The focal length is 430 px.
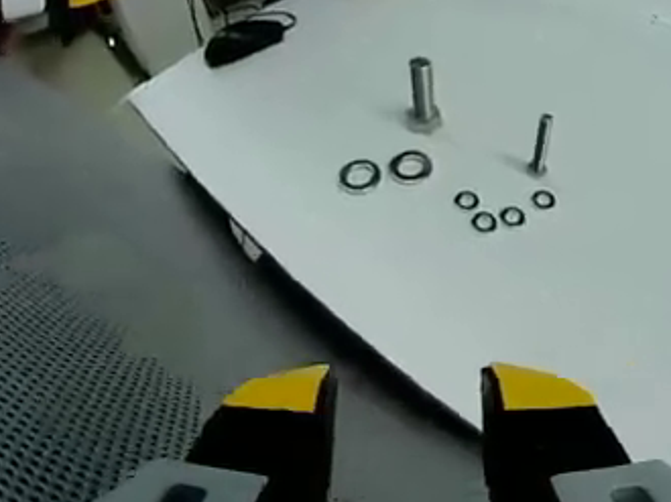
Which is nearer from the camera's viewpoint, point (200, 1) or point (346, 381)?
point (346, 381)

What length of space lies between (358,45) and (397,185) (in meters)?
0.24

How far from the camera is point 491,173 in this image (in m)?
0.33

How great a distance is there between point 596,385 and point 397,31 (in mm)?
452

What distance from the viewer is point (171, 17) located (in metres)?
1.95

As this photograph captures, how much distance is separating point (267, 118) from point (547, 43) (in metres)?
0.34

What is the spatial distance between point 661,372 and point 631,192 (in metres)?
0.16

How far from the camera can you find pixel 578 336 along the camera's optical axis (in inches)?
9.68

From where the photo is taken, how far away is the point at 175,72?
0.54 meters

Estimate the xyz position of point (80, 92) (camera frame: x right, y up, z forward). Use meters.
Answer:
(-1.754, 0.964, 2.373)

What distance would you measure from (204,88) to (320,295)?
0.34 m

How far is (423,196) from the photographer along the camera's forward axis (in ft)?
1.09

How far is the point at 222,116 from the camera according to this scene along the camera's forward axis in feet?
1.47

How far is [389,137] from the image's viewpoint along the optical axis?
1.242ft

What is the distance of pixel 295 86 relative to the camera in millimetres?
452

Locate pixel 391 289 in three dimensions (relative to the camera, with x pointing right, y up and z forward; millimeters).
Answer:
(38, -27, 297)

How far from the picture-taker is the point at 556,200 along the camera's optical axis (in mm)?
304

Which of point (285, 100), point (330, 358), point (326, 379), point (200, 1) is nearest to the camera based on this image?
point (326, 379)

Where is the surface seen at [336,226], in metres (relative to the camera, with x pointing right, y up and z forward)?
(0.001, 0.019, 0.337)

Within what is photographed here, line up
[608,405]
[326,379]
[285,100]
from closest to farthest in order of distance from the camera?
[326,379]
[608,405]
[285,100]

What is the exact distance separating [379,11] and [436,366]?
478mm

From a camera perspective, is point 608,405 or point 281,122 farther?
point 281,122

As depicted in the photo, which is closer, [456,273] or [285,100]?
[456,273]
